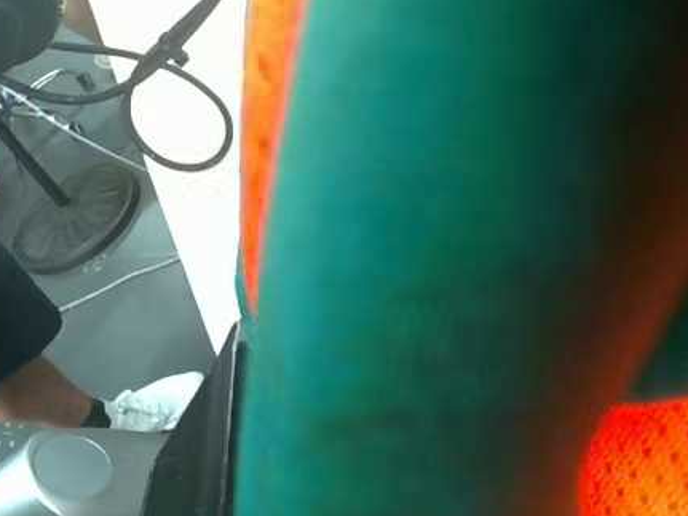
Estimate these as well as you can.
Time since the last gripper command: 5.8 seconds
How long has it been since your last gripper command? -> 5.8 seconds
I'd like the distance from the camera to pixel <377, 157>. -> 0.062 meters
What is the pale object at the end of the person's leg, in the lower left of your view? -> A white shoe
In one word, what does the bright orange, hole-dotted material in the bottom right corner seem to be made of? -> Fabric
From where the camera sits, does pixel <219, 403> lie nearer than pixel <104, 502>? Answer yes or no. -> Yes
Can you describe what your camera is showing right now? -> A blurry teal and orange item fills most of the close-up view, with a white surface, a looped black cable, a grey floor and part of a person's leg and shoe to the left.
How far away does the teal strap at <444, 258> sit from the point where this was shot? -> 0.063 meters
